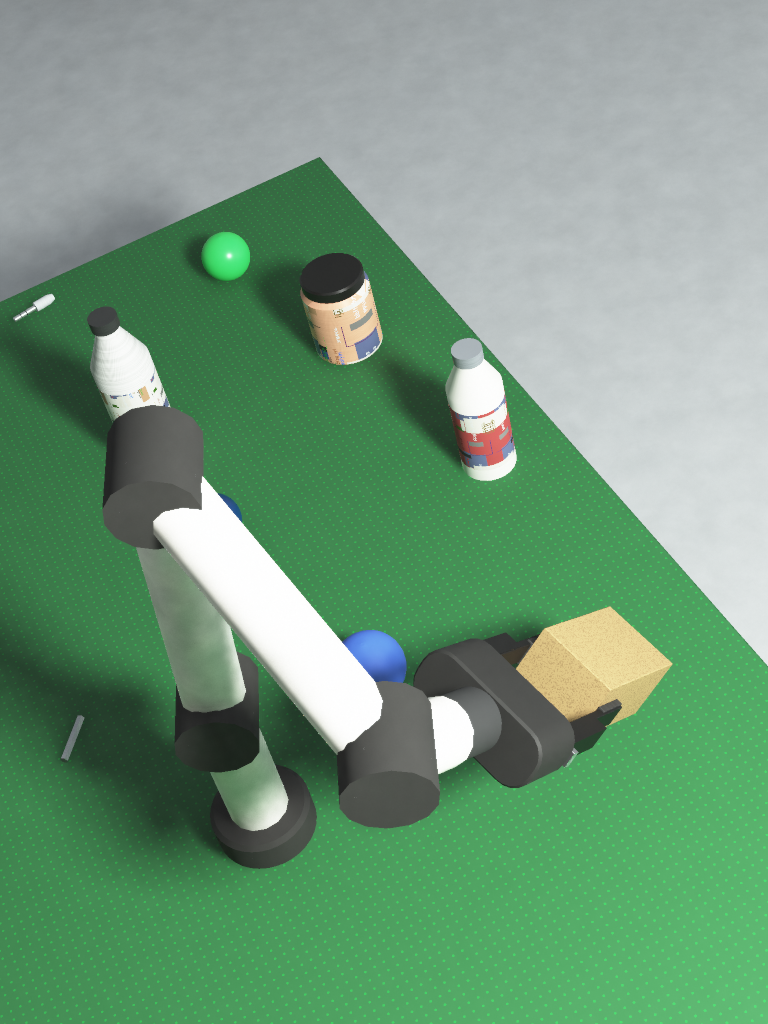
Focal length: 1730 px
Which is further into the scene, the jar at column 340, row 309 or the point at column 153, row 528?
1. the point at column 153, row 528
2. the jar at column 340, row 309
2. the jar at column 340, row 309
The box at column 593, row 665 is how far from the camera?
1. 0.3 m
2. 1.3 m
3. 2.7 m
4. 0.7 m
2. 1.3 m
Has the point at column 240, row 763 got more than 3 m of space between it and the camera?
1. No
2. Yes
1. No
depth check: the plug at column 36, row 306 beyond the point at column 123, row 499?
1. Yes
2. No
1. Yes
For this image, determine the depth of the point at column 180, row 753.
1. 2.6 m
2. 1.4 m
3. 4.9 m
4. 9.2 m
2. 1.4 m
how far is the plug at column 36, row 306 from the jar at column 340, row 309 in real life
1. 0.9 m
2. 0.4 m
2. 0.4 m
